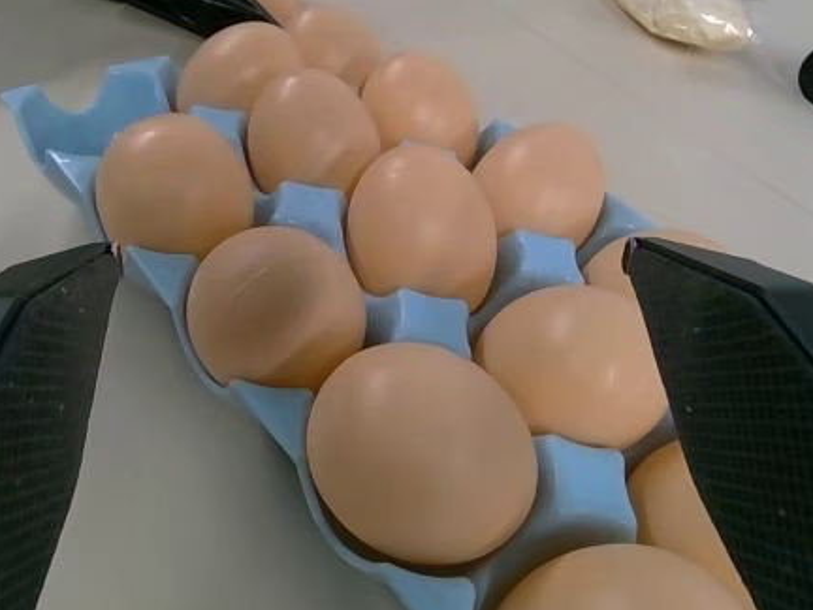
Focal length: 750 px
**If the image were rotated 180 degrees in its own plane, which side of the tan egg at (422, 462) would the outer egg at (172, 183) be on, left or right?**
right

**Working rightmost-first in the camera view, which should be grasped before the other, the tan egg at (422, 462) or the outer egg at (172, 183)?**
the tan egg

